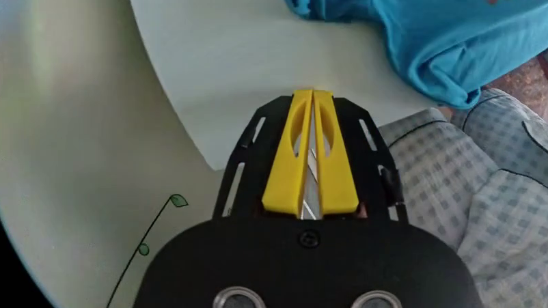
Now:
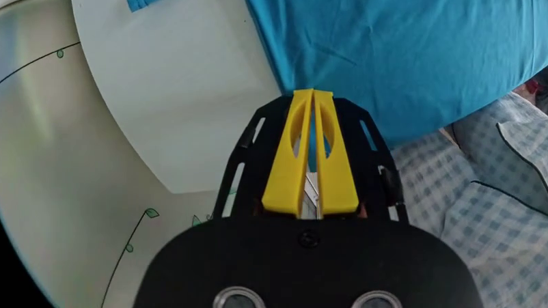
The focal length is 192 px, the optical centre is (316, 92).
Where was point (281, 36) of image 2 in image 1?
[398, 33]
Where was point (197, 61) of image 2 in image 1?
[285, 41]
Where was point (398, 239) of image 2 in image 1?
on the gripper
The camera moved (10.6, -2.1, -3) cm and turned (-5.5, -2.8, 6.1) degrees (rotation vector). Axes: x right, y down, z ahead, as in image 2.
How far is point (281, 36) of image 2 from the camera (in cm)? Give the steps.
In image 1: (398, 33)
Lens distortion: too large to triangulate
Depth by eye ~ 17.6 cm
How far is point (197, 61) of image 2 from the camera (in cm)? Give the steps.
In image 1: (285, 41)
Lens distortion: too large to triangulate
Depth by eye ~ 18.4 cm
